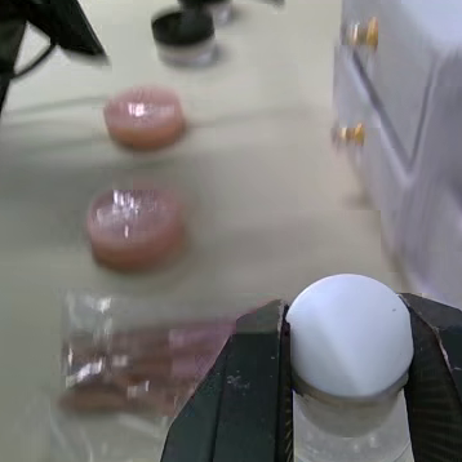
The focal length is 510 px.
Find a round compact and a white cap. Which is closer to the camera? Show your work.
Round compact: pixel (133, 223), depth: about 27.0 cm
White cap: pixel (351, 336), depth: about 8.3 cm
Compare the depths: 8.3 < 27.0
Closer to the camera: white cap
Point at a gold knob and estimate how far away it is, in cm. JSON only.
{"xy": [363, 34], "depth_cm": 25.7}
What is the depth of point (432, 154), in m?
0.214
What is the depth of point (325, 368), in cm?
8.1
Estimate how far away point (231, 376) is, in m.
0.070
